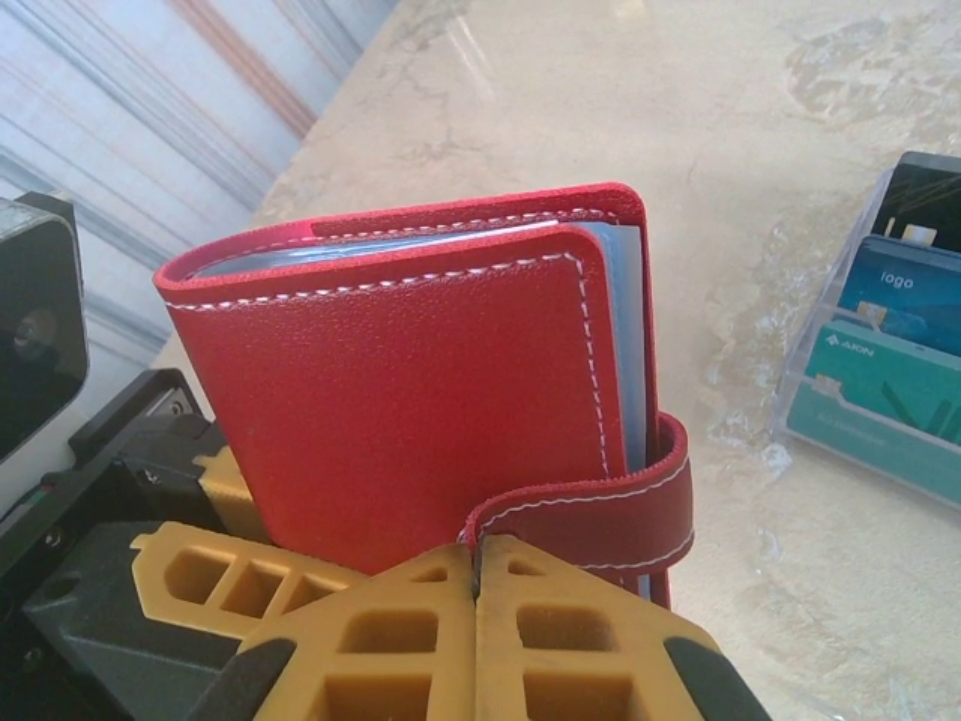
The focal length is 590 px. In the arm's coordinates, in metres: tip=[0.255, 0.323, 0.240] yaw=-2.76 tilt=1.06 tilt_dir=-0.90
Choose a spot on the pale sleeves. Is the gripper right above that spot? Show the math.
Pale sleeves: at (634, 346)
Going straight down, the gripper lands at: (706, 653)
Error right in the image: about 0.030 m, after correcting for the viewing angle (in raw pixels, the point is left of the landing spot)
Error up in the image: about 0.029 m
Image right, in the arm's axes = (cos(yaw), sin(yaw)) = (cos(-2.76), sin(-2.76)) = (-0.928, -0.372)
Image up, in the arm's axes = (-sin(yaw), cos(yaw)) = (0.372, -0.928)
Move = error right * image right + error up * image up = 0.030 * (-0.928, -0.372) + 0.029 * (0.372, -0.928) = (-0.017, -0.038) m
New position = tip + move = (0.255, 0.323) + (-0.017, -0.038) = (0.238, 0.285) m
Distance to move = sqrt((-0.017)^2 + (-0.038)^2) = 0.042 m
Lined up (within 0.02 m)? 0.042 >= 0.02, so no
